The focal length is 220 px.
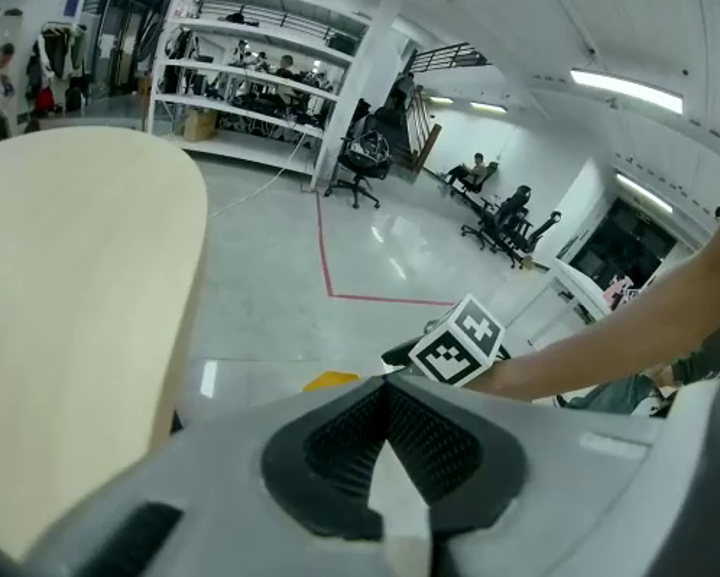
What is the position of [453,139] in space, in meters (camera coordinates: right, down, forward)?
(2.328, -3.816, 4.550)

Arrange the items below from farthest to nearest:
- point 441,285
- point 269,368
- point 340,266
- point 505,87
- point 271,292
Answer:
point 505,87 → point 441,285 → point 340,266 → point 271,292 → point 269,368

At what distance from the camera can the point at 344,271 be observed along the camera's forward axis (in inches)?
56.82

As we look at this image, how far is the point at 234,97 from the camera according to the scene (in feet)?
5.401

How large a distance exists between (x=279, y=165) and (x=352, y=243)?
50.32 inches

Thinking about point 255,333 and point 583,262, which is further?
point 583,262

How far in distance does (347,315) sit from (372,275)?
0.443 metres

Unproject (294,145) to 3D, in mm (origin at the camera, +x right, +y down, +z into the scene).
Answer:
(-862, -1786, 2396)

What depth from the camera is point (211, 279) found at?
1.002 m

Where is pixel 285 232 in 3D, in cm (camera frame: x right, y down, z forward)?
(-54.1, -40.2, 151.3)

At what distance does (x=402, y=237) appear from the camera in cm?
216.0

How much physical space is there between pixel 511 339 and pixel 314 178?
249.7 cm

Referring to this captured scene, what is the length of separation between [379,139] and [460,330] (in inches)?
100.59

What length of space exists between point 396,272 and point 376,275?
0.209m

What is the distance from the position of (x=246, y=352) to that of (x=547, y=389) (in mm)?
943

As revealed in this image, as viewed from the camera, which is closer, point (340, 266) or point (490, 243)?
point (340, 266)

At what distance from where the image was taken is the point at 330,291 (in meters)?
1.264

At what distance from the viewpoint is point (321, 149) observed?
207.3 cm

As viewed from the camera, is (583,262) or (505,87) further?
(583,262)

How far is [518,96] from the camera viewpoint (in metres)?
2.627

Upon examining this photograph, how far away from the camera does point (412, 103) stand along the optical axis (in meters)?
4.388

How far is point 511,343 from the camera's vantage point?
1.500 meters

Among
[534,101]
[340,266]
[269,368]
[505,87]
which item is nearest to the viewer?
[269,368]
